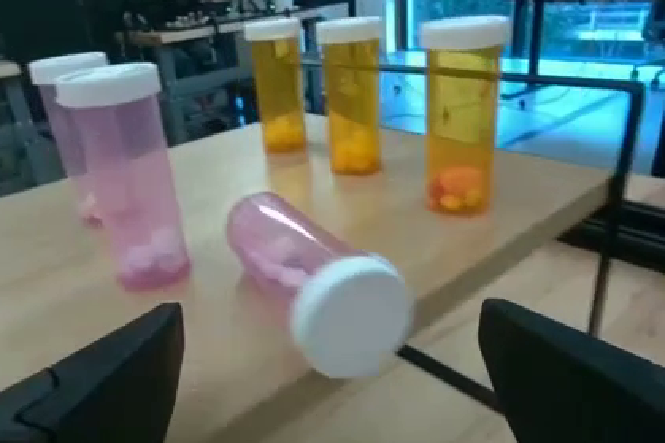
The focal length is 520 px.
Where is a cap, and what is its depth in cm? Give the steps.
Pixel: (353, 307)
Edges: (311, 363), (392, 269)
Apparent size = √((392 − 311)² + (363 − 269)²) = 124 px
True size ≈ 2.6 cm
Depth = focal length × true size / apparent size = 520 × 2.6 / 124 = 10.9 cm
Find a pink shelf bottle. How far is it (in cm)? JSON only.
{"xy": [49, 64], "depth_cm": 18.2}
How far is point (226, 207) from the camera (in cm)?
20.6
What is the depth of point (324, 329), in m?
0.106
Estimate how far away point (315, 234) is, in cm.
13.1
